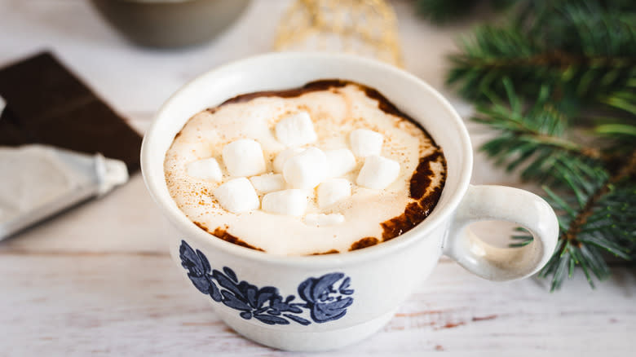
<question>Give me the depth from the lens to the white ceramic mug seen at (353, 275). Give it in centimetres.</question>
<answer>22.3 centimetres</answer>
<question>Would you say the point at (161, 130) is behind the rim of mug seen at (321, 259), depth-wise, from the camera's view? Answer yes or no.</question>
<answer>yes</answer>
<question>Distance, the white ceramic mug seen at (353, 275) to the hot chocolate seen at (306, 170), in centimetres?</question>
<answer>3.9 centimetres</answer>
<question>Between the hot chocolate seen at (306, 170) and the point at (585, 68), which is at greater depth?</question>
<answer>the point at (585, 68)</answer>
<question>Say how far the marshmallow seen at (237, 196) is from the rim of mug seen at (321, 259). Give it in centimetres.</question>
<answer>4.0 centimetres</answer>
